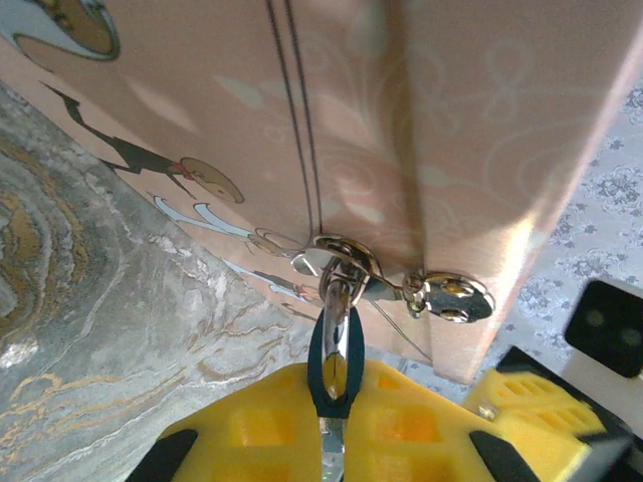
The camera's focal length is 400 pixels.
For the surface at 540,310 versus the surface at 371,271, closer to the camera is the surface at 371,271.
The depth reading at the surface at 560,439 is 154mm.
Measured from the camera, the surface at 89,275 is 88mm away.
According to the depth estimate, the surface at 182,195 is 84mm from the camera.
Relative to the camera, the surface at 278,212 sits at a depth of 76mm.
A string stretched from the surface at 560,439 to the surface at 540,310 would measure 497mm.
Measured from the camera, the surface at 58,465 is 92mm away.
